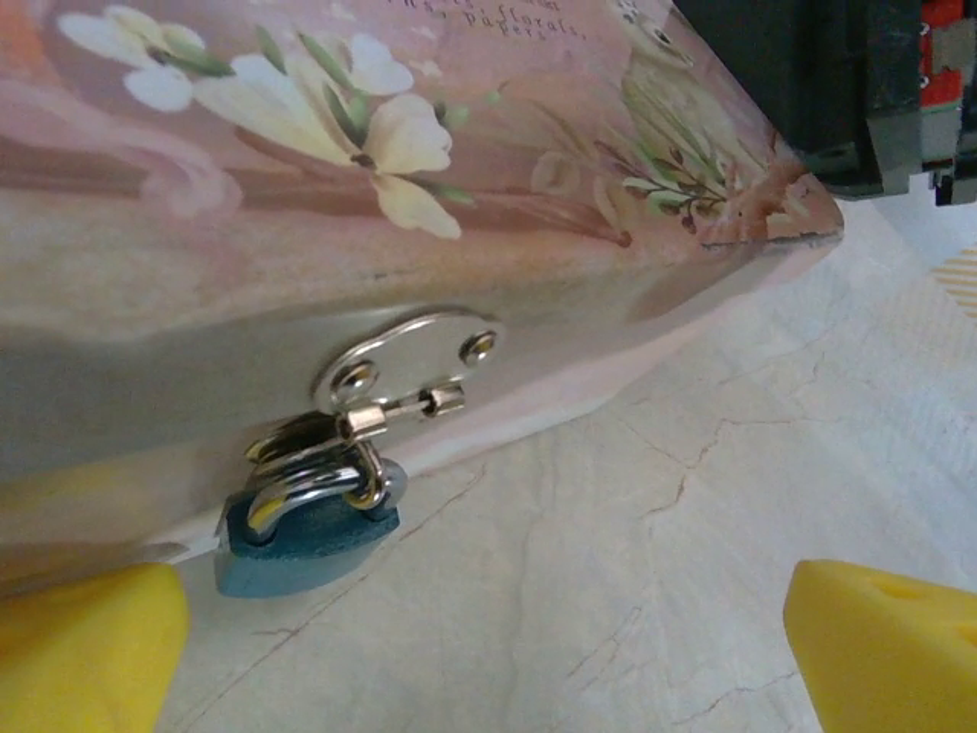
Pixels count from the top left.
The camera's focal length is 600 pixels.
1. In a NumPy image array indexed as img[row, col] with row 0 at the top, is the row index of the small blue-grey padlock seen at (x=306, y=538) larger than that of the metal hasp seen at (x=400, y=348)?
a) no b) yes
b
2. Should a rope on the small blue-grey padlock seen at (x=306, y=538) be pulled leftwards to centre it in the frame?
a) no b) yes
a
